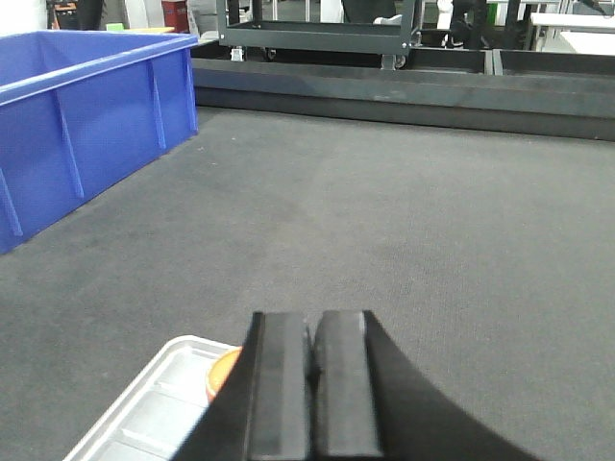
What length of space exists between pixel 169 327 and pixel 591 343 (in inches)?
14.45

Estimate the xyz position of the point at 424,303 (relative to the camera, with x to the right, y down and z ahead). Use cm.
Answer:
(11.2, 8.6, 45.8)

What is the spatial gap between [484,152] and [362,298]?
1.478 feet

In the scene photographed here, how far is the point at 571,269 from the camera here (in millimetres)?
505

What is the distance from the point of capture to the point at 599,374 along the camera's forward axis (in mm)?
380

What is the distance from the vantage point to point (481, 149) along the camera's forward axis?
806 mm

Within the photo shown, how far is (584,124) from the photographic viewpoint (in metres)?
0.827

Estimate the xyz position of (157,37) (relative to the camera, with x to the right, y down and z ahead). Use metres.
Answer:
(-0.248, -0.293, 0.793)

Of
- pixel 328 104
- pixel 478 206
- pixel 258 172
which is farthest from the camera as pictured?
pixel 328 104

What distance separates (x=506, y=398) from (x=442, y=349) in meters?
0.062

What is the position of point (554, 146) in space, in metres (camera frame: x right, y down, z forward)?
(0.419, -0.116, 0.814)

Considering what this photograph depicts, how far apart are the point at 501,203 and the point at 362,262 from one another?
0.785 ft

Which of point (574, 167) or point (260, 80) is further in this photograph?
point (260, 80)

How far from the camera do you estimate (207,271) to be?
1.660 feet

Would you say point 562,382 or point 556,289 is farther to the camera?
point 556,289

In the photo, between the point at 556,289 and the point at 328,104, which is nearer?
the point at 556,289

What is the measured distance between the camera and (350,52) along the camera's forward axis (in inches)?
69.84

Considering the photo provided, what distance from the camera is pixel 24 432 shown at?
1.104ft

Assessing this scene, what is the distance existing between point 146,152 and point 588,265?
0.616 m

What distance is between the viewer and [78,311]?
448 mm

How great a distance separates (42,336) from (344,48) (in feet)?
4.688

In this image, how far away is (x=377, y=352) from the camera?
3.64 inches

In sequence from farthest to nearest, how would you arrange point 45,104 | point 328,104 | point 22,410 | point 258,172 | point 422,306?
point 328,104, point 258,172, point 45,104, point 422,306, point 22,410
